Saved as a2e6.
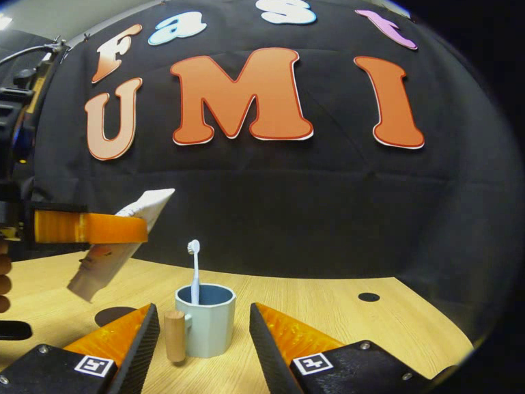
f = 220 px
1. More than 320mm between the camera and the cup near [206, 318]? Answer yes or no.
No.
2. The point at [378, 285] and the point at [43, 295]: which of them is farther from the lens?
point at [378, 285]
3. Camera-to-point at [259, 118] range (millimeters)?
483
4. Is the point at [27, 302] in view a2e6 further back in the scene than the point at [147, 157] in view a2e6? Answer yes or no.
No.
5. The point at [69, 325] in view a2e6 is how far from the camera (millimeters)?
168
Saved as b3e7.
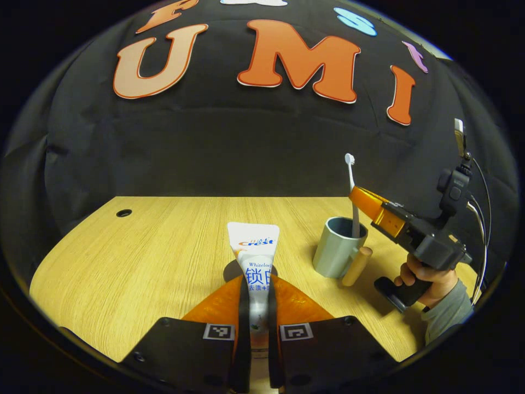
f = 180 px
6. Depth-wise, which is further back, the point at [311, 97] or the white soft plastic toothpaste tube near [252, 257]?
point at [311, 97]
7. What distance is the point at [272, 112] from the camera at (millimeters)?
466
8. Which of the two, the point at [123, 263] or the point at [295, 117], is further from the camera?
point at [295, 117]
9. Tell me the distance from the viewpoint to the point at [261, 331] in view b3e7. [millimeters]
74
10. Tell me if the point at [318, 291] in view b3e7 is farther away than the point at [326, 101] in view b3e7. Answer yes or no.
No.
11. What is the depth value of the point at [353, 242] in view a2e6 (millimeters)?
500
